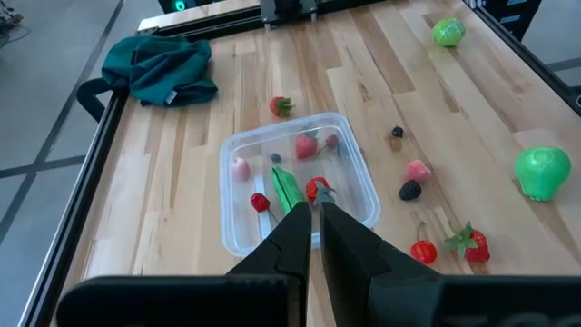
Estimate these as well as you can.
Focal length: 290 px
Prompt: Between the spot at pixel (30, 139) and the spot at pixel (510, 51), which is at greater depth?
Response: The spot at pixel (30, 139)

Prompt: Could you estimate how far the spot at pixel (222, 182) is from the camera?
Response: 43 centimetres

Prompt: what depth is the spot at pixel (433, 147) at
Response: 42 centimetres

